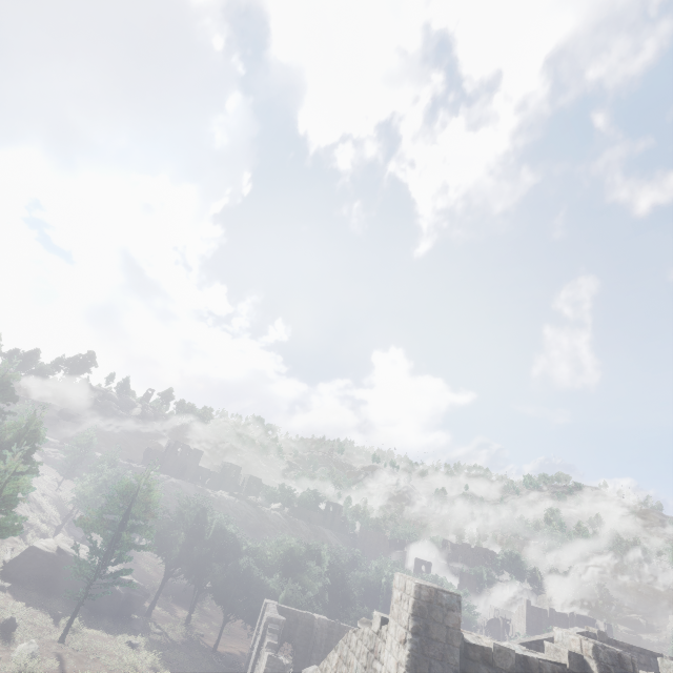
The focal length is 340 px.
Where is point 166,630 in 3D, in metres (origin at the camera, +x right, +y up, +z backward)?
(-17.40, -30.11, -34.47)

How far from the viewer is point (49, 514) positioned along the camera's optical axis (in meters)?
47.0

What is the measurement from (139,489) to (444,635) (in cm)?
2615

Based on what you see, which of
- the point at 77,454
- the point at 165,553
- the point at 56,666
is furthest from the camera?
the point at 77,454

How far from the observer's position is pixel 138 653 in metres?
27.1

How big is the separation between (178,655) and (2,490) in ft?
78.0

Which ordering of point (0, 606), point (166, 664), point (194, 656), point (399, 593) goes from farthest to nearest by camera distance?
point (194, 656) → point (166, 664) → point (0, 606) → point (399, 593)

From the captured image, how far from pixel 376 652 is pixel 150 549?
2477cm

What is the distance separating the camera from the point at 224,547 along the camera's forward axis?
40.3 meters

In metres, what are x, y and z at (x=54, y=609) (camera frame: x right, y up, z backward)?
(-22.06, -21.33, -26.30)

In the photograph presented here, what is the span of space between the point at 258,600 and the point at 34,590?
795 inches

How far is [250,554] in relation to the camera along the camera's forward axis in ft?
136

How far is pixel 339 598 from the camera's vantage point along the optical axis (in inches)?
1897

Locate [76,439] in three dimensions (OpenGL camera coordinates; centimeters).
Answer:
(-5081, -2001, -6569)

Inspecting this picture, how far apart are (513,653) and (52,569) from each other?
37871 millimetres

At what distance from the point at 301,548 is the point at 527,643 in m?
31.6

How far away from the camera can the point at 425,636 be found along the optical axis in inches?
314

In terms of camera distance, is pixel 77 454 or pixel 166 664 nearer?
pixel 166 664

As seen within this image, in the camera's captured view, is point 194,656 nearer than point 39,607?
No

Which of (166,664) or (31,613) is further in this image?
(166,664)

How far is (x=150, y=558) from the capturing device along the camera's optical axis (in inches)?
2343

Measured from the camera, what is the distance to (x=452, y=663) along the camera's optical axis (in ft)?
25.8

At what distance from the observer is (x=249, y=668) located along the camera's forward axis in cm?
2569
